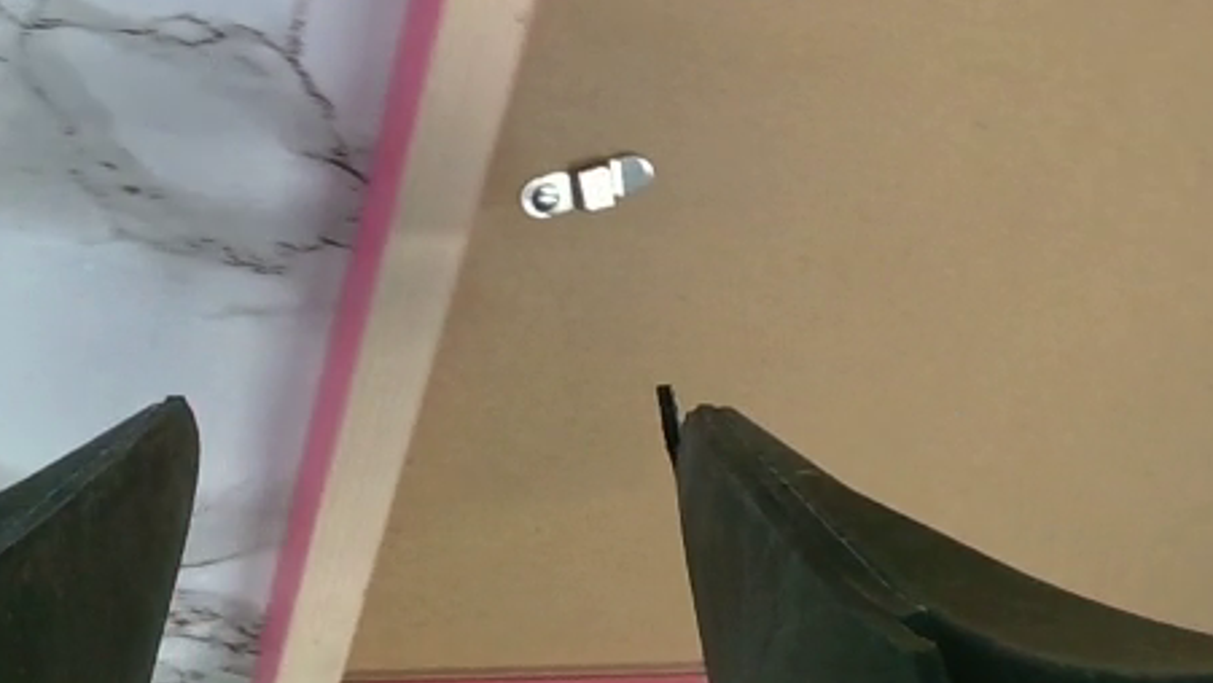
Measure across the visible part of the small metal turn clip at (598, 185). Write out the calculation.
Actual size ~ 2.6 cm
Opposite edges: (521, 205), (654, 172)
Apparent size = sqrt((654 - 521)**2 + (205 - 172)**2) = 137 px
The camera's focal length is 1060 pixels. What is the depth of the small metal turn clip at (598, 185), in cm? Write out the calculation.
Depth = focal length * actual size / apparent size = 1060 * 2.6 / 137 = 20.1 cm
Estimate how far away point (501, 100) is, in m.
0.174
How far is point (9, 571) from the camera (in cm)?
9.0
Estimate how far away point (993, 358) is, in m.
0.245
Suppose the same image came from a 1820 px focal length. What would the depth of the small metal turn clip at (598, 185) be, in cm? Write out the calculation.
Depth = focal length * actual size / apparent size = 1820 * 2.6 / 137 = 34.5 cm
